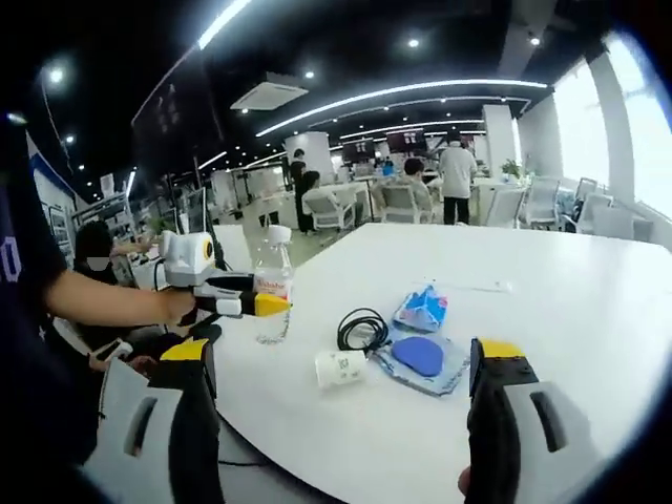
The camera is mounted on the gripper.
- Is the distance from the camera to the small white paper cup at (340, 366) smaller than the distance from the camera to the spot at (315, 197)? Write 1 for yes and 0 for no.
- 1
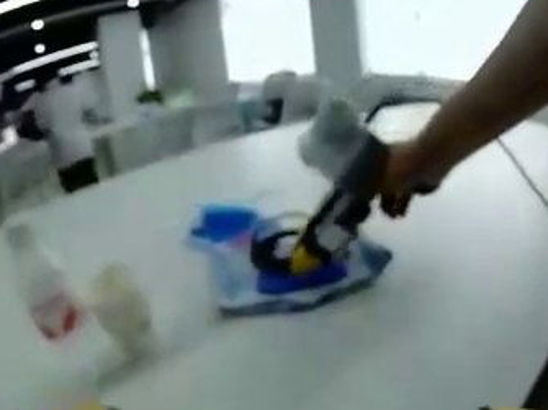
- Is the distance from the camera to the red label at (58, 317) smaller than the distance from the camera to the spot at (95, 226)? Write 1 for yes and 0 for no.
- 1
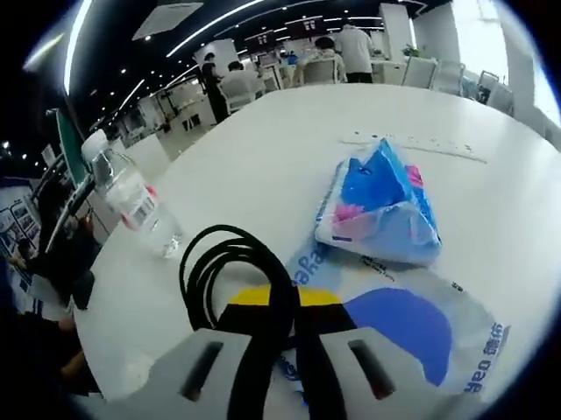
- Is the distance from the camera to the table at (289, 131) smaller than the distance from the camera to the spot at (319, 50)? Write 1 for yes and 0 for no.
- 1
